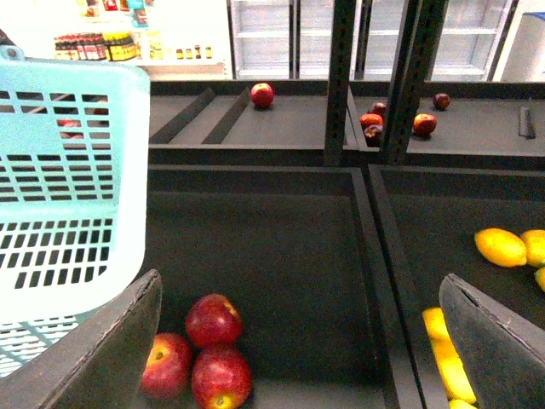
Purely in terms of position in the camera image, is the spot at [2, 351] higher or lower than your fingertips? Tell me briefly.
The spot at [2, 351] is lower in the camera image.
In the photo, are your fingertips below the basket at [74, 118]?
Yes.
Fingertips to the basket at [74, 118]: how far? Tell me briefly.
Approximately 35.4 cm.
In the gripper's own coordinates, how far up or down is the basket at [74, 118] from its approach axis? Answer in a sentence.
Move the gripper 2.6 cm down.
